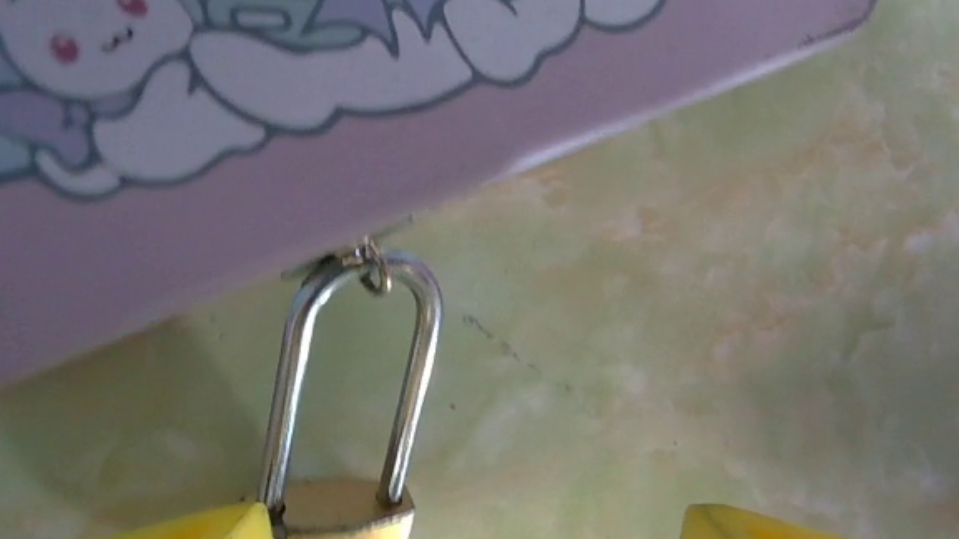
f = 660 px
If the image were rotated a full 360 degrees, which side would the cartoon tin at (268, 142) be on, right or left?
Answer: left
If only the right half of the picture were blacked out, would the cartoon tin at (268, 142) be mostly blacked out too?
Answer: no
